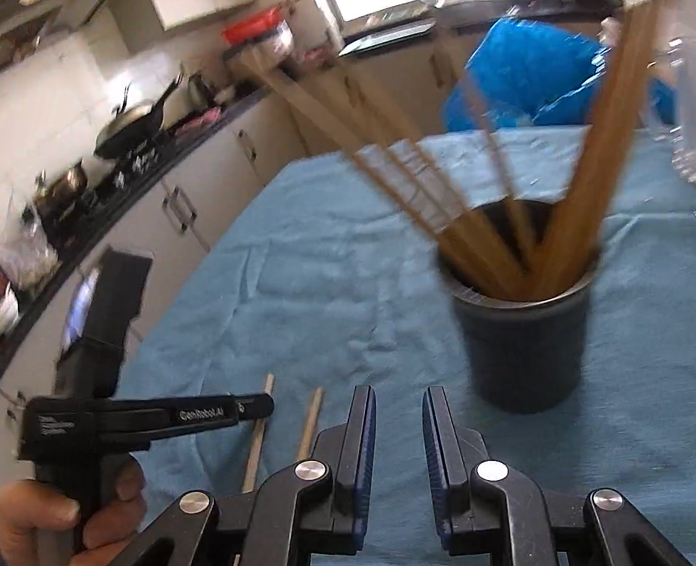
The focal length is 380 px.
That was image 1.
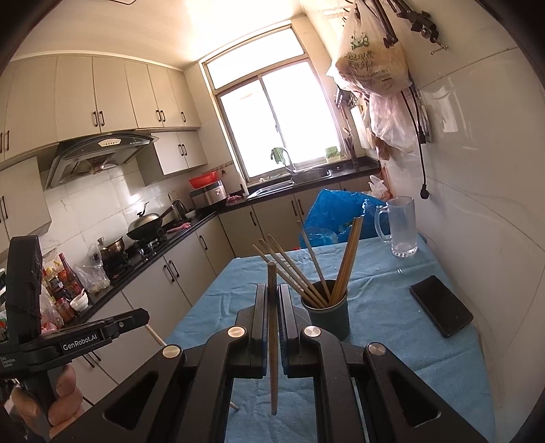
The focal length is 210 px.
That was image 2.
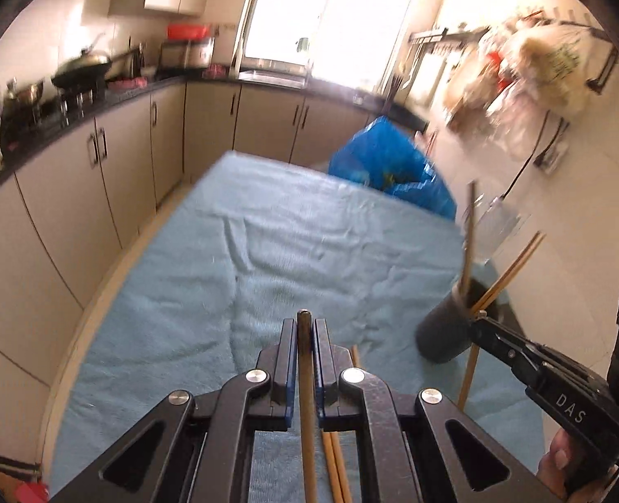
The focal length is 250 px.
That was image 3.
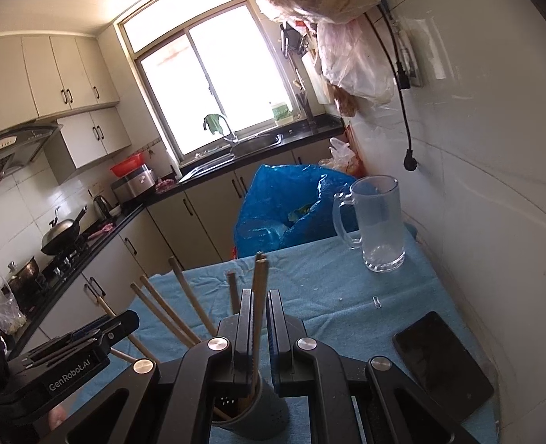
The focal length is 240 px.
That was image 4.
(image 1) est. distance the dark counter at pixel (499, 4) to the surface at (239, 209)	133.0 cm.
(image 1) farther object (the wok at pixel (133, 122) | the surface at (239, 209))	The surface at (239, 209).
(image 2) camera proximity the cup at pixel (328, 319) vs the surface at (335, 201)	The cup at pixel (328, 319).
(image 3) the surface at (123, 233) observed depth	101.7 cm.
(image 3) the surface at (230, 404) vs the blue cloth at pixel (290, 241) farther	The blue cloth at pixel (290, 241).
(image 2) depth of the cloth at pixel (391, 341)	29.0 cm.
